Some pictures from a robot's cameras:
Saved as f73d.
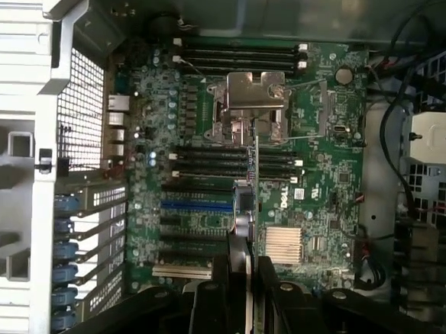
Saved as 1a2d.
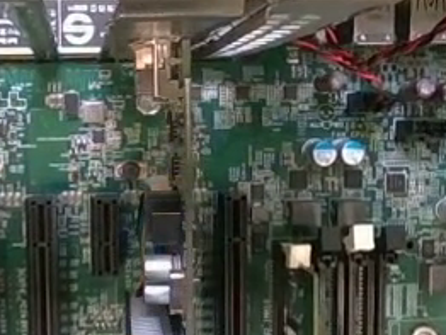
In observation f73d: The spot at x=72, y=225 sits 26.1 centimetres from the camera.
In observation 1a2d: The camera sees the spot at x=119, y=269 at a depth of 21.7 centimetres.
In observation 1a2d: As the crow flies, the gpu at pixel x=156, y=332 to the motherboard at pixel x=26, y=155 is 9.1 centimetres.
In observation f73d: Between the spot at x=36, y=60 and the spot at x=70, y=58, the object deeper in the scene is the spot at x=36, y=60.
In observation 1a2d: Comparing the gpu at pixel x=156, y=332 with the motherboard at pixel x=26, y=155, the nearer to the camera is the gpu.
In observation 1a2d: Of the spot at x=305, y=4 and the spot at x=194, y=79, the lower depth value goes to the spot at x=305, y=4.
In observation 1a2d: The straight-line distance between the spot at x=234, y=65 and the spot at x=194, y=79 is 1.4 centimetres.
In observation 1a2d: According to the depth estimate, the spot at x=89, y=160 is 21.3 centimetres from the camera.
